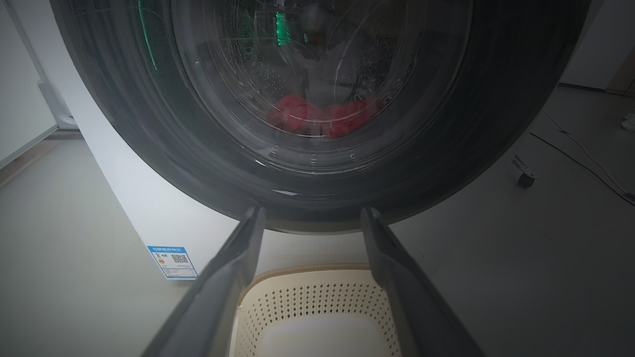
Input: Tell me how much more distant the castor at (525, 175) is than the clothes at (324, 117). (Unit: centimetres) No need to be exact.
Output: 52 cm
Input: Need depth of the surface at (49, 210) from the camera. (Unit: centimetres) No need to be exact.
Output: 57 cm
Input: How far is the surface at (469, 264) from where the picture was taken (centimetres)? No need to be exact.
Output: 58 cm
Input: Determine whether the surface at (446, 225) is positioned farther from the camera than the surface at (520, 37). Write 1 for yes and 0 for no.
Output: 1
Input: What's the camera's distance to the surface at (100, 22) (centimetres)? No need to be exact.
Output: 20 cm
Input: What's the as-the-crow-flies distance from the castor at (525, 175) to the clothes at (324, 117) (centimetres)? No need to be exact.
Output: 92 cm
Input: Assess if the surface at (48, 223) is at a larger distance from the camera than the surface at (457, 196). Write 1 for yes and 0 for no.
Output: 1
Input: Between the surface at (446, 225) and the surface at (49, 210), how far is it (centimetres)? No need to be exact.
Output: 89 cm
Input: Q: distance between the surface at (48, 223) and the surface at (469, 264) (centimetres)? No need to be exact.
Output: 100 cm
